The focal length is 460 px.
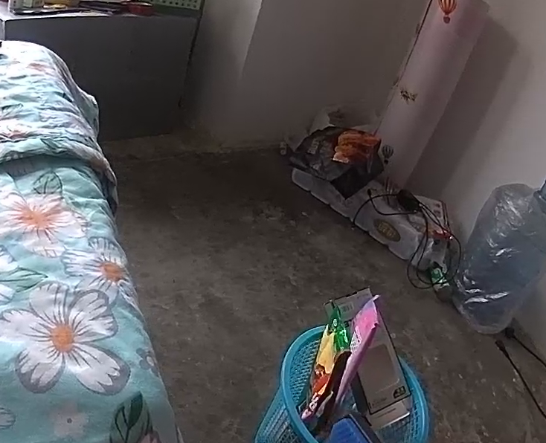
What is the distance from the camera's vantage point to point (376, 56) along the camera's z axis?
168.9 centimetres

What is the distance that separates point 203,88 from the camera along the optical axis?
1493 mm

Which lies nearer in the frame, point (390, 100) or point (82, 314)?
point (82, 314)

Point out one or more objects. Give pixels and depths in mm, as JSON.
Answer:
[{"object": "jug", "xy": [508, 253], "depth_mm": 1184}, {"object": "blue basket", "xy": [285, 439], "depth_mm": 605}]

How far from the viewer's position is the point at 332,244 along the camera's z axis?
1.31 metres

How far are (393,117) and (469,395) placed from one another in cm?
85.2

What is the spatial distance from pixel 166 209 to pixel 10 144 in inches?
33.31

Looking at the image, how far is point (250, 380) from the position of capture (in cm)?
84.0

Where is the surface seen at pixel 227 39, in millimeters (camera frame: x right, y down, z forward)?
(-114, -578, 1377)

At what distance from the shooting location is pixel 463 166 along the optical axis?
1.50m

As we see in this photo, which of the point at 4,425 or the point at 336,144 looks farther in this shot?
the point at 336,144

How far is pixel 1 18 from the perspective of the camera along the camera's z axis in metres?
0.91

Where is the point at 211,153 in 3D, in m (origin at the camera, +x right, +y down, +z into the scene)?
(-0.193, -0.223, 1.483)

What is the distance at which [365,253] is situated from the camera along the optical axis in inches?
52.34

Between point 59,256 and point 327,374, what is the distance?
415mm

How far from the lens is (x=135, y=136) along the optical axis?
1402mm

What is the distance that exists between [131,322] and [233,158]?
4.183 feet

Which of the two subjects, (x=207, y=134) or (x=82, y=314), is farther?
(x=207, y=134)
